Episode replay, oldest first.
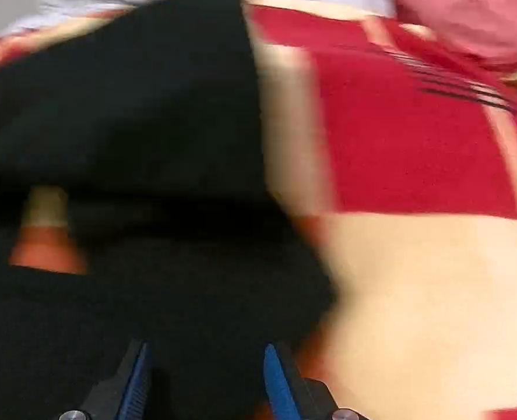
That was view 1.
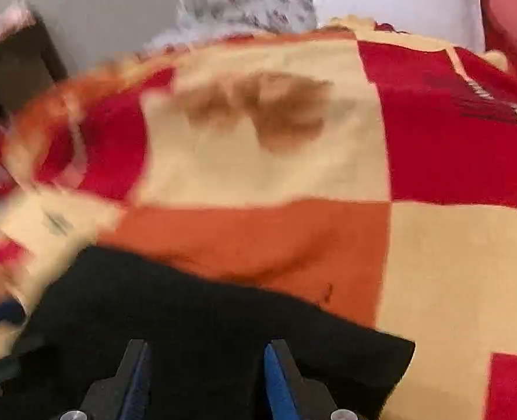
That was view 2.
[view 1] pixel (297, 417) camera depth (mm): 74
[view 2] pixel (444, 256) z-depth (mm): 220
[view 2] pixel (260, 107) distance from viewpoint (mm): 323
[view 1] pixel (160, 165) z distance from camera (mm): 159
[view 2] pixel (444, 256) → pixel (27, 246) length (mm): 398
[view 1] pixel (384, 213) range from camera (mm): 181
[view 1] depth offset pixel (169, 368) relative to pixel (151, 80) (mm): -31
